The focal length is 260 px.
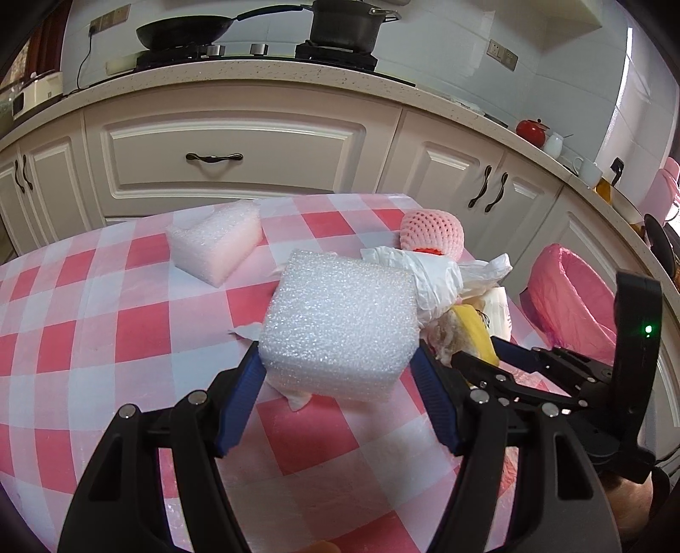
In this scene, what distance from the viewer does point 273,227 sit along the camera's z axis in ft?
1.029

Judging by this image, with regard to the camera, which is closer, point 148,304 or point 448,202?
point 148,304

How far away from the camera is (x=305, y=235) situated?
315 millimetres

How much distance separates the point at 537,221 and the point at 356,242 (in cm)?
73.5

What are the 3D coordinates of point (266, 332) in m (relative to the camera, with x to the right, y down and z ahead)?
(-0.031, 0.023, 0.108)

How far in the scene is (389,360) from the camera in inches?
4.15

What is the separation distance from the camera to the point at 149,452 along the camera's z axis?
52 millimetres

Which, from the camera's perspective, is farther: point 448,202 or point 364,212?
point 448,202

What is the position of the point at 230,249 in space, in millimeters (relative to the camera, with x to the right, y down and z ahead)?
(-98, -27, 223)

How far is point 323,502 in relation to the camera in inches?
4.92

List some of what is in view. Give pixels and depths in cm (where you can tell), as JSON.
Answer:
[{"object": "crumpled tissue", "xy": [297, 397], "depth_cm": 16.9}, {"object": "bin", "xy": [570, 302]}, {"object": "checked table", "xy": [106, 323]}, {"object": "white foam block", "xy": [340, 329], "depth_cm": 11.2}, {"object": "pan", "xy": [183, 30]}]

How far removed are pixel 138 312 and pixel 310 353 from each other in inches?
7.59

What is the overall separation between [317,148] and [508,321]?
46.2 centimetres

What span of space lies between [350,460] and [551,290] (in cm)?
34.2

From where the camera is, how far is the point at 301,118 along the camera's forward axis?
43.9 centimetres

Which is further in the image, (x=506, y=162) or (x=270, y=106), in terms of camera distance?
(x=506, y=162)

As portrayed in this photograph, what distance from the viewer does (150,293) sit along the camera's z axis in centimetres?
20.7

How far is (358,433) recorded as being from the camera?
166 millimetres
